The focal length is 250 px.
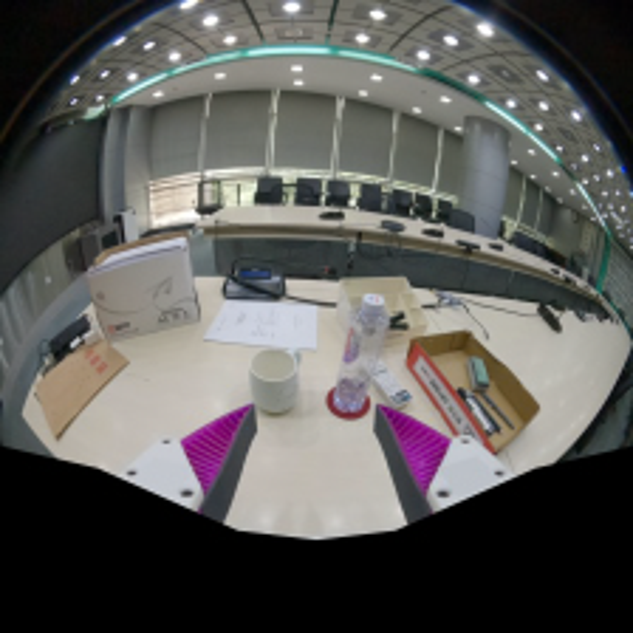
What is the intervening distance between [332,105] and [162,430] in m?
5.711

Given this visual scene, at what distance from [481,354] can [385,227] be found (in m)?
1.527

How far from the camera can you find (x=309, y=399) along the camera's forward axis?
0.476m

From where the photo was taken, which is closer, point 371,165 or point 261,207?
point 261,207

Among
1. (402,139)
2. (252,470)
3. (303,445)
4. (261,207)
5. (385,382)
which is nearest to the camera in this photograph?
(252,470)

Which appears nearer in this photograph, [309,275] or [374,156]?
[309,275]

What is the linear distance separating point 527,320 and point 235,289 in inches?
50.13

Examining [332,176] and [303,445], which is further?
[332,176]

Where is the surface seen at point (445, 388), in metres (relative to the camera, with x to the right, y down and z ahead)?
(0.265, 0.153, 0.450)

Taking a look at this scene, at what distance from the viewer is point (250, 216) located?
1947mm

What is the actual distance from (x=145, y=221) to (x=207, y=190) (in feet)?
4.792

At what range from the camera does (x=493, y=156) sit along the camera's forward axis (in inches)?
107.78

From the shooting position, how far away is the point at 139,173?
3.127 m

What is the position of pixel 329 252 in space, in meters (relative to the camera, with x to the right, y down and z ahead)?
(0.103, -0.574, 2.229)

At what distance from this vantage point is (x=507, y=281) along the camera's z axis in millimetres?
2409

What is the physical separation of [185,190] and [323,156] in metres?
2.977

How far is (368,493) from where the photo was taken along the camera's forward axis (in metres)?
0.313

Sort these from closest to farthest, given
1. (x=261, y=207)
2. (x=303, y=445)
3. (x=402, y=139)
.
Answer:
(x=303, y=445)
(x=261, y=207)
(x=402, y=139)

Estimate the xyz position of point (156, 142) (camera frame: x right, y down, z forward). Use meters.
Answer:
(-3.335, -3.567, 3.214)

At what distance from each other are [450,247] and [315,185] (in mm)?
3509

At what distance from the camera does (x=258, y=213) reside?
6.816 ft

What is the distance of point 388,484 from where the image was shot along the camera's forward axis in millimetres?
325

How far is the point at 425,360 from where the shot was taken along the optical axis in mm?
513
